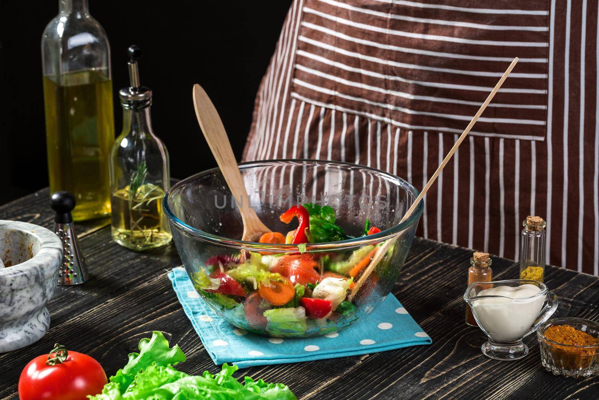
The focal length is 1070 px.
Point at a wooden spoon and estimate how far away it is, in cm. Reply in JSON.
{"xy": [426, 188], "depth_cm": 94.3}
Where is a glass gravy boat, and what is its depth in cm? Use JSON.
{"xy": [509, 316], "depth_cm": 89.3}
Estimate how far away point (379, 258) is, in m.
0.919
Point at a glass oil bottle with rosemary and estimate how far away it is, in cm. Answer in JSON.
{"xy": [138, 171], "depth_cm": 112.6}
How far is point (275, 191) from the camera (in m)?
1.095
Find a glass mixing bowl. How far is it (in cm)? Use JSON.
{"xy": [328, 261], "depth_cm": 90.0}
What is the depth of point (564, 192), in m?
1.356
